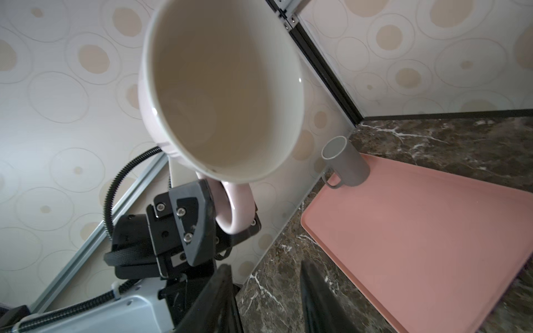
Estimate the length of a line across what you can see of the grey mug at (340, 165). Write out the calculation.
Real span ≈ 13.0 cm
Opposite edges: (325, 145), (355, 185)
Span in the image = √((355 − 325)² + (185 − 145)²) = 50 px
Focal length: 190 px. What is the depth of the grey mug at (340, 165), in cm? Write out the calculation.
Depth = focal length × real span ÷ span in the image = 190 × 13.0 ÷ 50 = 49.4 cm
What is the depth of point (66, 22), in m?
0.41
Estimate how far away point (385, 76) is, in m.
0.51
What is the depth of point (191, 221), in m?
0.16
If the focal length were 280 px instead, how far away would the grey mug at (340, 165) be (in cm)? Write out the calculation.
Depth = focal length × real span ÷ span in the image = 280 × 13.0 ÷ 50 = 72.8 cm
